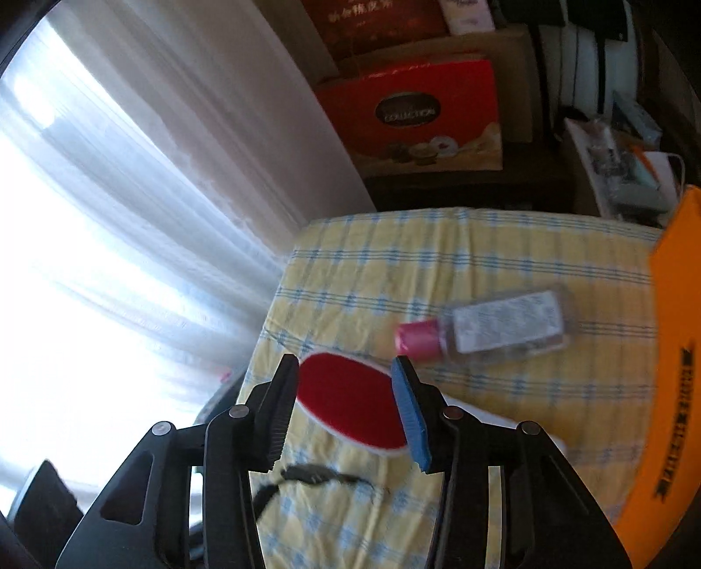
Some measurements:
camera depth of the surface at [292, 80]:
277 millimeters.
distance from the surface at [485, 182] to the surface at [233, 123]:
442 millimeters.
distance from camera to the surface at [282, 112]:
301 millimeters.
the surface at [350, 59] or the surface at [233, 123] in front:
The surface at [233, 123].
